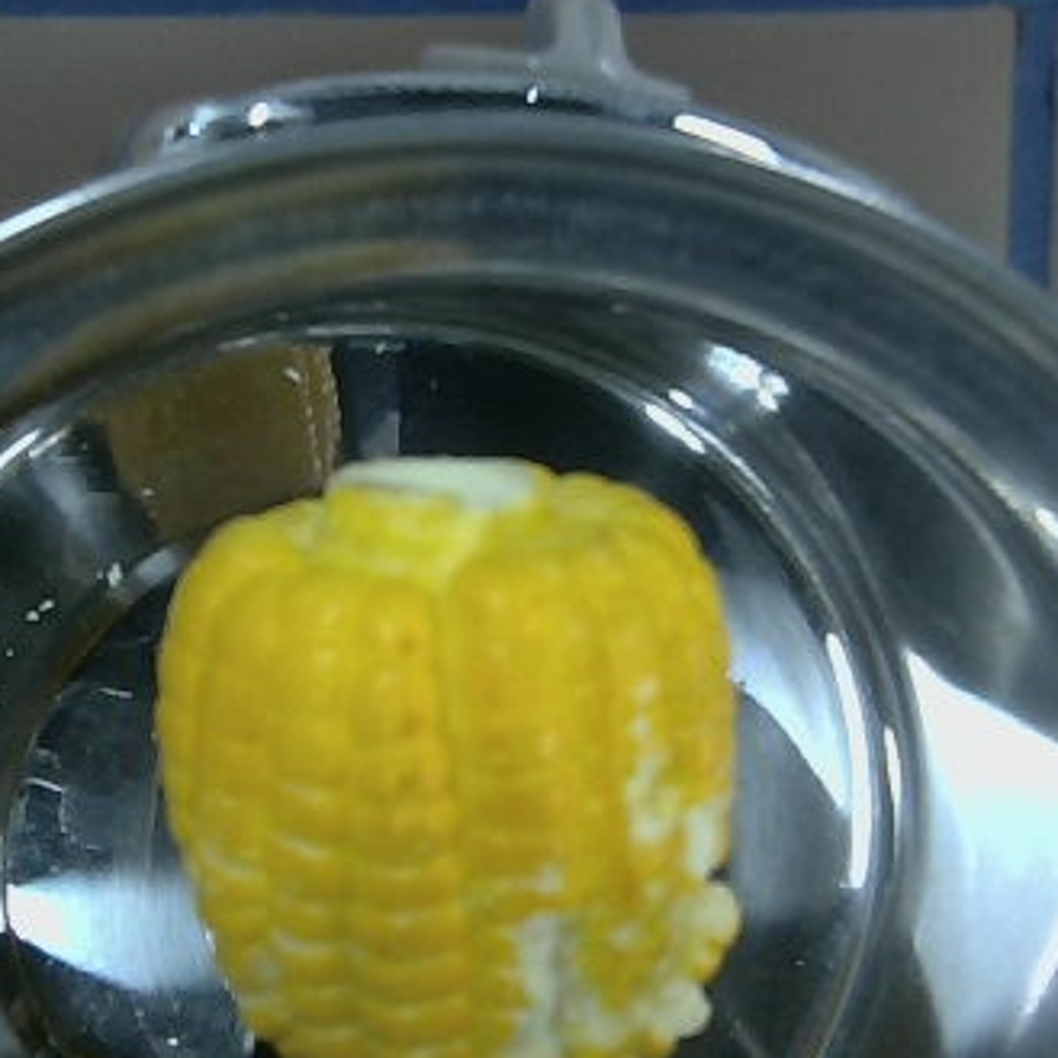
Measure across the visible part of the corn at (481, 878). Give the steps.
True size ≈ 4.6 cm
Edge pixels: (199, 887), (713, 872)
Size in the image = √((713 - 199)² + (887 - 872)²) = 514 px
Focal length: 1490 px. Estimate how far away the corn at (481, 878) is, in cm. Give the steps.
Depth = focal length × true size / size in the image = 1490 × 4.6 / 514 = 13.3 cm
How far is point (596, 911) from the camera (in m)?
0.13
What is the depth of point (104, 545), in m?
0.24
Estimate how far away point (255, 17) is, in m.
0.27
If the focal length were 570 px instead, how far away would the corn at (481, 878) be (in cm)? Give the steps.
Depth = focal length × true size / size in the image = 570 × 4.6 / 514 = 5.1 cm
